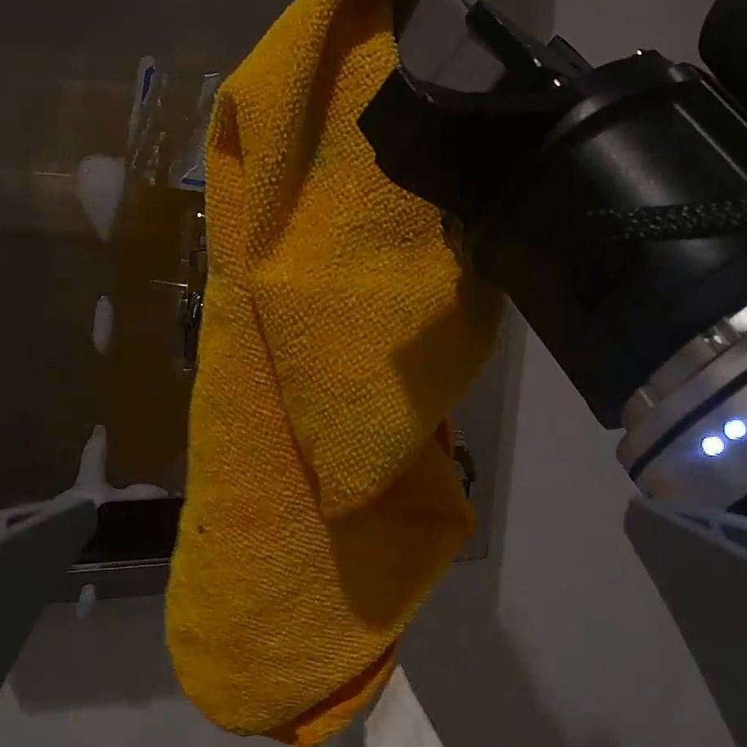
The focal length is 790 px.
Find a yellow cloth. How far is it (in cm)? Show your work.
Position in the image: (348, 328)
Edge pixels: (201, 327), (488, 353)
Apparent span = √((488 − 201)² + (353 − 327)²) = 288 px
Real span ≈ 9.1 cm
Depth = focal length × real span / apparent span = 790 × 9.1 / 288 = 25.0 cm
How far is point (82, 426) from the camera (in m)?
0.386
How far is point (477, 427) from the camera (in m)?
0.537
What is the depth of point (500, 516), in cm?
56.3
